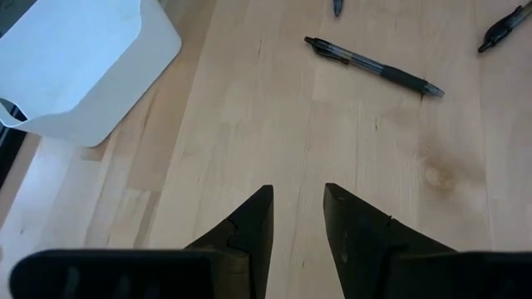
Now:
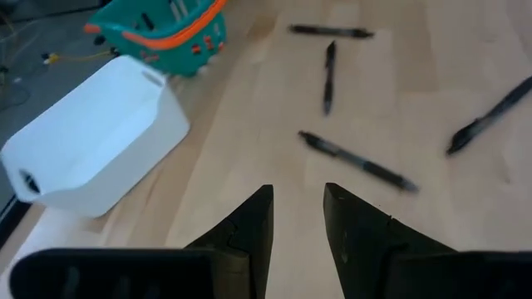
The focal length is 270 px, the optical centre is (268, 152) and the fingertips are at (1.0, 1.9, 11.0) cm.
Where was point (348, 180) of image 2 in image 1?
[361, 90]
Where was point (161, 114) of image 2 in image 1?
[147, 25]
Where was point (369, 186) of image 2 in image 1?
[386, 95]
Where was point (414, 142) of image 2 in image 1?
[440, 41]
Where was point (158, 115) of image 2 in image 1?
[143, 27]
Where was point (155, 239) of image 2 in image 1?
[157, 168]
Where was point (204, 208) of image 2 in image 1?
[205, 131]
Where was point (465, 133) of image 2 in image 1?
[503, 25]
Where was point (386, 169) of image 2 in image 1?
[406, 74]
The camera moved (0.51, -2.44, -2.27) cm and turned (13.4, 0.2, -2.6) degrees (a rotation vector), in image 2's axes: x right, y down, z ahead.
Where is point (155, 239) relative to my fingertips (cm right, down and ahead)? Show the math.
Match in image 1: (157, 168)
Lens distortion: small, but the shift is too small to rely on once the turn is undone
Depth: about 30.1 cm
Right of the camera = (x - centre x) * depth / focal length = (155 - 268) * 30.1 / 270 = -12.6 cm
Down from the camera = (y - centre y) * depth / focal length = (239 - 152) * 30.1 / 270 = 9.7 cm
From the fingertips = (right, down, depth) - fingertips = (-12.6, 9.7, 30.1) - (1.0, 1.9, 11.0) = (-13.6, 7.8, 19.1) cm
Between the fingers? no
